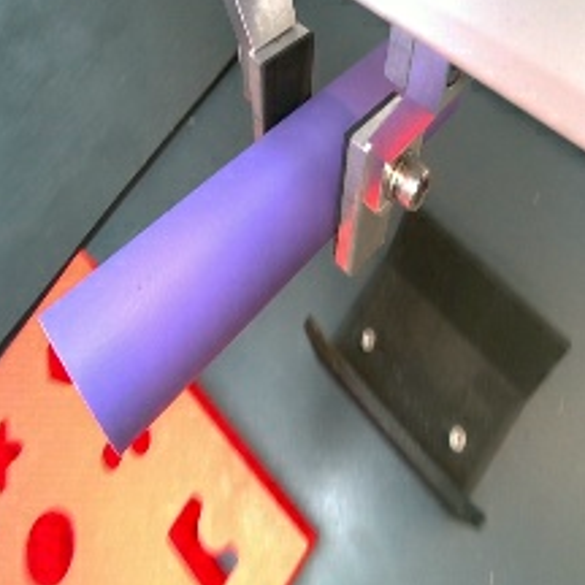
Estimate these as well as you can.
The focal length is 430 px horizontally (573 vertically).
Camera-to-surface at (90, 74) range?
roughly 13.7 inches
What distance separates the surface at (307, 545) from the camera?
roughly 9.5 inches
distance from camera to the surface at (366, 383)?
roughly 11.7 inches
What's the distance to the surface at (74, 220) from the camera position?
roughly 14.4 inches
